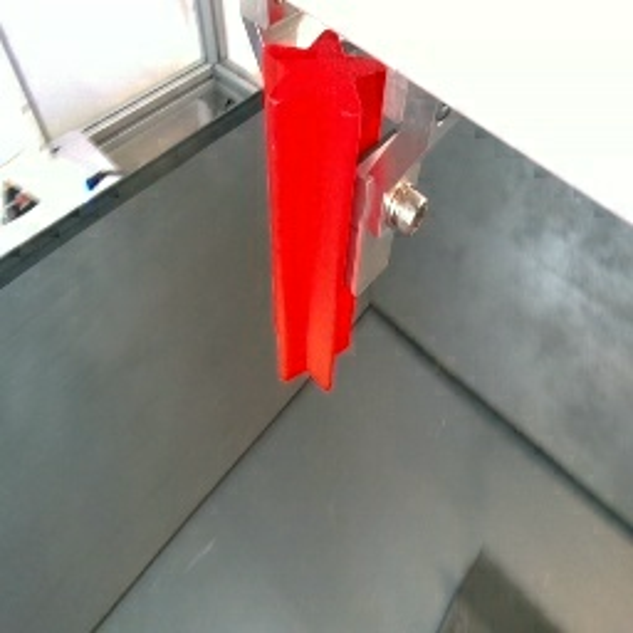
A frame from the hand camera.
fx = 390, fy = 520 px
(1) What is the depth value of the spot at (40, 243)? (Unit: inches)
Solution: 12.6
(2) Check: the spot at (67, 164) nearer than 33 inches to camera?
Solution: Yes
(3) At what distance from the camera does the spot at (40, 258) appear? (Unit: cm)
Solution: 30.0
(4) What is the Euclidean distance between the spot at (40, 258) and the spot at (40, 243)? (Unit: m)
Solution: 0.025
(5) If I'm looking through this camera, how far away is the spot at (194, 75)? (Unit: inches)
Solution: 32.0
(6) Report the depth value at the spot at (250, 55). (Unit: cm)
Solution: 80.6
